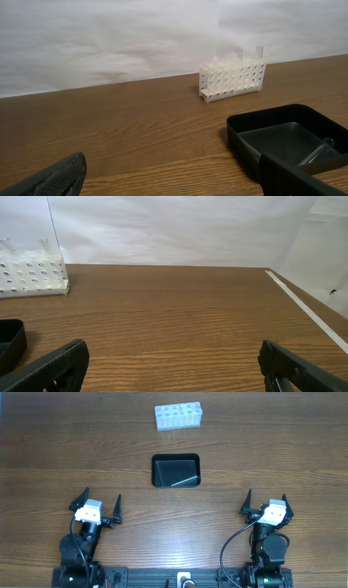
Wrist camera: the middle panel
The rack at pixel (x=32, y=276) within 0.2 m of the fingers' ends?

No.

